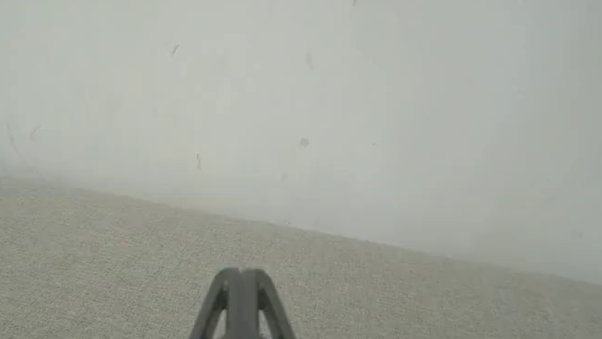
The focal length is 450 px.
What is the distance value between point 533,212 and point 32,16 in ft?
1.974

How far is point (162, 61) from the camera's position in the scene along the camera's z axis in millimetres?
516

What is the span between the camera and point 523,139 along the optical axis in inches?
19.36

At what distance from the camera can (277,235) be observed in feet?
1.383

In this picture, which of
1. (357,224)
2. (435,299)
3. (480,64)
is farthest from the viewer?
(357,224)

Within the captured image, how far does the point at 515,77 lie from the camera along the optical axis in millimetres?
471

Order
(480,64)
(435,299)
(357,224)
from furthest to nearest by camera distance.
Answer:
1. (357,224)
2. (480,64)
3. (435,299)

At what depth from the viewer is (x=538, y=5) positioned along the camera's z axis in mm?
445

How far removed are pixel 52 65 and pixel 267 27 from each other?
0.876 feet

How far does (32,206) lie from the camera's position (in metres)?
0.404

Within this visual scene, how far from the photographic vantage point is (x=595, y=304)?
1.292ft

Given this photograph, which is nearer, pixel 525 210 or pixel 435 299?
pixel 435 299

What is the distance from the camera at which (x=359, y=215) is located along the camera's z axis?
55.6 cm

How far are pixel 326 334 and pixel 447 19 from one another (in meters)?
0.315

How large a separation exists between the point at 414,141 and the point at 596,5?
7.23 inches

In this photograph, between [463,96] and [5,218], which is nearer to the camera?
[5,218]

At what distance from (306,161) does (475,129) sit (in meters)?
0.177

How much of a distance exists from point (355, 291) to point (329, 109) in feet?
0.737

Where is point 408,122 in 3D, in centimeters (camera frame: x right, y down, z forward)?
(10.9, -4.7, 50.4)

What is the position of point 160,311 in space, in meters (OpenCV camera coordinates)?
(-0.096, 0.096, 0.289)

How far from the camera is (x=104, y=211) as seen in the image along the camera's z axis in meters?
0.417

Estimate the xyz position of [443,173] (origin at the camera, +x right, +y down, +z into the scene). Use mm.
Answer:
(153, 6, 520)

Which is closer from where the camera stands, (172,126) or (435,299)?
(435,299)
